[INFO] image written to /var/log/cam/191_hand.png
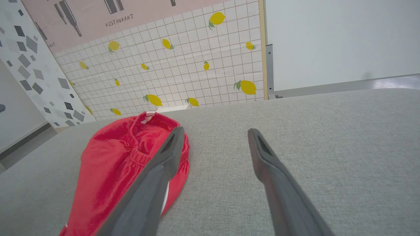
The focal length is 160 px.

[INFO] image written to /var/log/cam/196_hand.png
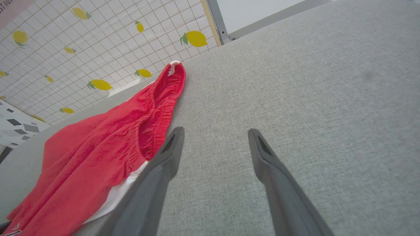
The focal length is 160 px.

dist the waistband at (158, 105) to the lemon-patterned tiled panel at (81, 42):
76 cm.
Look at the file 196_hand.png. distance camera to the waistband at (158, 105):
24 cm.
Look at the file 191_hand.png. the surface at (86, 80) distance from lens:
104 cm.
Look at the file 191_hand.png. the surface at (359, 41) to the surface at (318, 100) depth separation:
49 cm.
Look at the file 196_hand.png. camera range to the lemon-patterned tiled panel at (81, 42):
71 cm.
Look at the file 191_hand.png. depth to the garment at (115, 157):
24 cm.
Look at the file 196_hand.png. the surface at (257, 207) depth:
13 cm.
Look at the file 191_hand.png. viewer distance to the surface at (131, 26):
81 cm.
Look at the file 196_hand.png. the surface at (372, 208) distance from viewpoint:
11 cm.
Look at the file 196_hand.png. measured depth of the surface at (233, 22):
89 cm.
